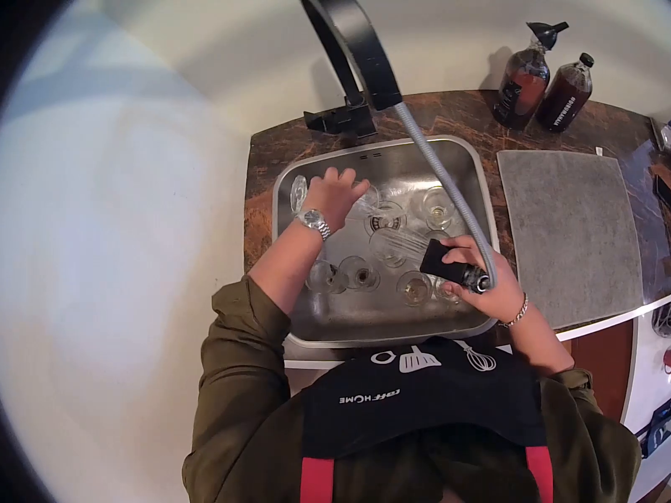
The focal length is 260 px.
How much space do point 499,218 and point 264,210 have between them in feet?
1.705

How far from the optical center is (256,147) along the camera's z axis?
0.651 meters

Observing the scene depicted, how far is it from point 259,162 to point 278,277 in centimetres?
42.5

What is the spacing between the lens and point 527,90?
0.314 metres

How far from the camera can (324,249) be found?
2.256ft

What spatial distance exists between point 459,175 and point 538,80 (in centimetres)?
31.0

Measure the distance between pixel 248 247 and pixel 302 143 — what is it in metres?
0.284

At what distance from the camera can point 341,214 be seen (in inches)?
16.47

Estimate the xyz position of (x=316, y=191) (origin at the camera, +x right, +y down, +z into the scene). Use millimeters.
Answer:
(-32, -97, 407)

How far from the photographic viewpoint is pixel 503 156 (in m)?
0.434

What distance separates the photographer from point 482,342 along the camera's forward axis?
42.1cm

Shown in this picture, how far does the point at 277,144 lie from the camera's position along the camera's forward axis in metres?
0.622

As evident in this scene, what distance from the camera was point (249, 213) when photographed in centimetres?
61.5

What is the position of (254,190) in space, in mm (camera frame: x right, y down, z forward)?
(-210, -156, 623)

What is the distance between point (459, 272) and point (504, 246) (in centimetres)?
22.1

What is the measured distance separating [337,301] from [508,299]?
0.469 m

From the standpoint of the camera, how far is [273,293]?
0.325m

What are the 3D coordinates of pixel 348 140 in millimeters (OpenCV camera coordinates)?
(25, -258, 561)
